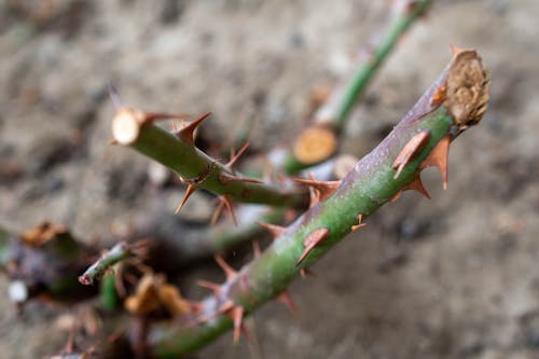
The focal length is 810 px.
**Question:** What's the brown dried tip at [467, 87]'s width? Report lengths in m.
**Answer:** 0.008 m

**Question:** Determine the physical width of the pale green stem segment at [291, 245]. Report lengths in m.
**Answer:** 0.010 m

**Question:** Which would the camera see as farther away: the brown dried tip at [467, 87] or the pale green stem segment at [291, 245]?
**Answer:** the pale green stem segment

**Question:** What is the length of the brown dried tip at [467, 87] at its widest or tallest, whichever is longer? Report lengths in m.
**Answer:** 0.015 m

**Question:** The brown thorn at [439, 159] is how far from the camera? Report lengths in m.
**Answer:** 0.159 m

